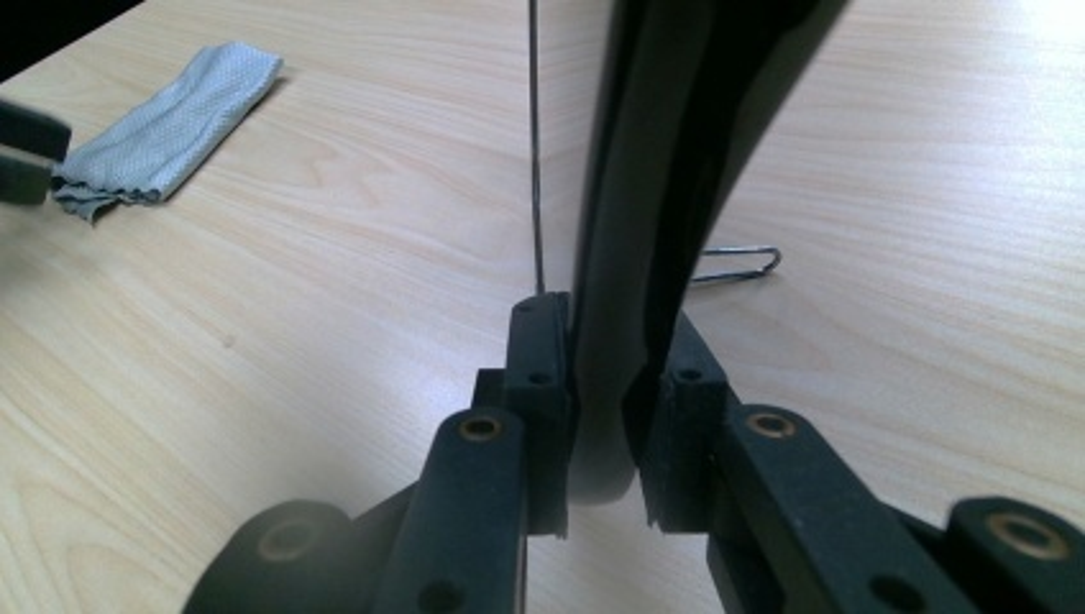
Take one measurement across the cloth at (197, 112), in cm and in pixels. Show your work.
Physical size: about 14.5 cm
Opposite edges: (73, 210), (272, 54)
Size in the image = sqrt((272 - 73)^2 + (210 - 54)^2) = 253 px
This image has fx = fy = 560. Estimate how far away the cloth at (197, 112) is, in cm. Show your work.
Depth = focal length * physical size / size in the image = 560 * 14.5 / 253 = 32.1 cm
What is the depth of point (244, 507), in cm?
17.8
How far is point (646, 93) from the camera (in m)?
0.046
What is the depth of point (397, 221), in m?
0.249
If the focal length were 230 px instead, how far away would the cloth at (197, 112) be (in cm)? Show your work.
Depth = focal length * physical size / size in the image = 230 * 14.5 / 253 = 13.2 cm
